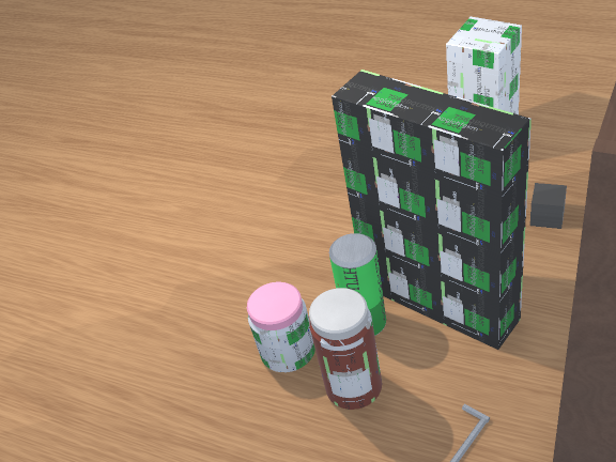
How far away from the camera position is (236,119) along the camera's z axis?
1.306m

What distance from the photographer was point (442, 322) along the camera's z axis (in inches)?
36.36

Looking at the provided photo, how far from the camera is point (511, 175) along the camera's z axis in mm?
723

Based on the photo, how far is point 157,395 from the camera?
0.919m

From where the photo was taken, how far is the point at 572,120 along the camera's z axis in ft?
3.812

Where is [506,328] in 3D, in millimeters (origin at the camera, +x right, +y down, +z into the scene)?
(228, 113, 880)

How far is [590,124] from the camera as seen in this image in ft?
3.766

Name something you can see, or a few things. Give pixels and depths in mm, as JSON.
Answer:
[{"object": "jar", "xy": [345, 348], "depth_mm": 777}, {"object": "can", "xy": [359, 273], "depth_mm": 846}, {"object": "box", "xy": [439, 199], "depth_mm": 783}]

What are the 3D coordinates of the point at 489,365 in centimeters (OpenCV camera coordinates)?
(20.7, 15.3, 87.3)

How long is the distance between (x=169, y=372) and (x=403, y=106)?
437mm

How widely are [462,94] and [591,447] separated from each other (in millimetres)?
523

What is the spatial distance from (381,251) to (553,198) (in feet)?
0.830

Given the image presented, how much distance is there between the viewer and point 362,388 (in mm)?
830

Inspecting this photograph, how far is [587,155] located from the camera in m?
1.100
